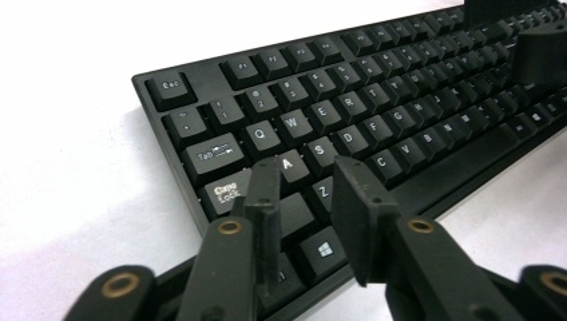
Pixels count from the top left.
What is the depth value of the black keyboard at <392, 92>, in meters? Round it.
approximately 0.17 meters
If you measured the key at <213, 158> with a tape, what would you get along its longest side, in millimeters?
approximately 24 millimeters
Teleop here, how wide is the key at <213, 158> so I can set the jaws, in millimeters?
approximately 17 millimeters
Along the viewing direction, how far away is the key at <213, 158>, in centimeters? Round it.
approximately 13 centimeters
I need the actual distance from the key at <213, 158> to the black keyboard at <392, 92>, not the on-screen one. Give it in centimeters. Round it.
approximately 11 centimeters
